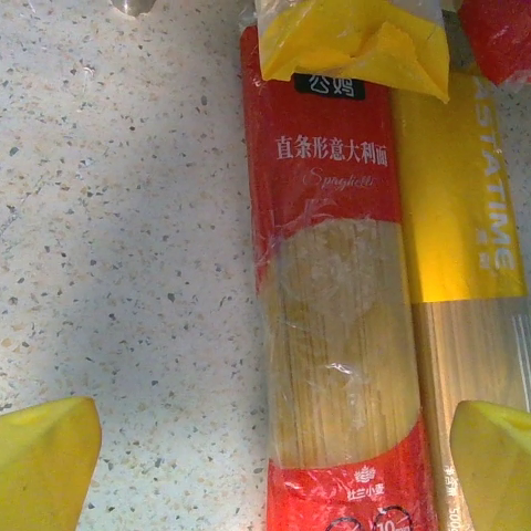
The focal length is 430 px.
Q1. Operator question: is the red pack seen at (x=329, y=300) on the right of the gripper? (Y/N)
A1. Y

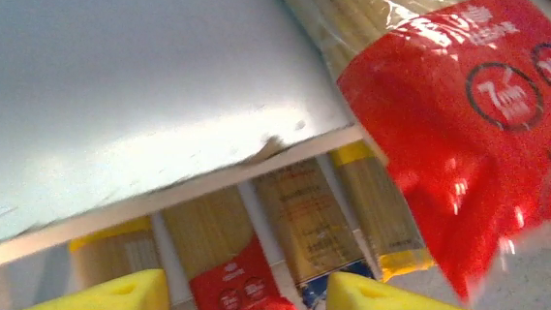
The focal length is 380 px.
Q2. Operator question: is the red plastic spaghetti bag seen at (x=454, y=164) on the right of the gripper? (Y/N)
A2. Y

